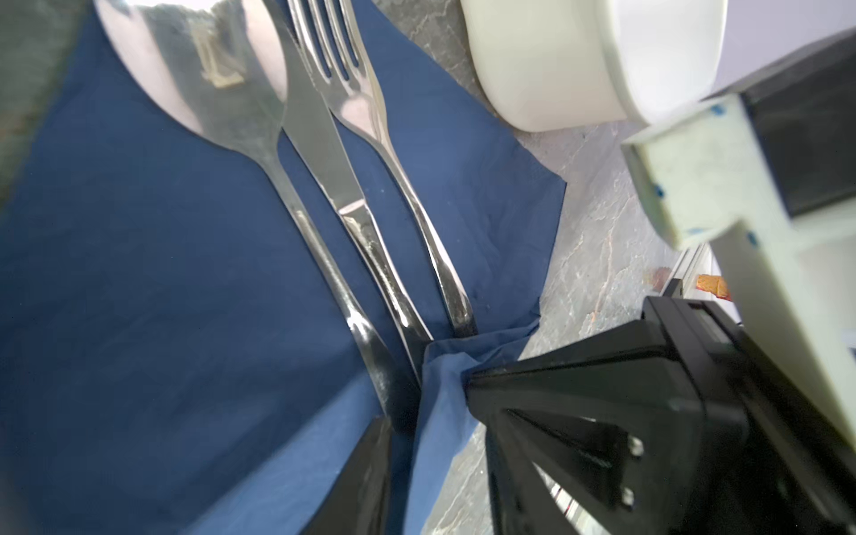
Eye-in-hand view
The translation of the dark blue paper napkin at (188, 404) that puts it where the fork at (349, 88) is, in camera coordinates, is 0.04 m to the right, 0.09 m up and 0.02 m forward.
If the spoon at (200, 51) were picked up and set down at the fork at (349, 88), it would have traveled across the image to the right.
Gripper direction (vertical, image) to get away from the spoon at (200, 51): down.
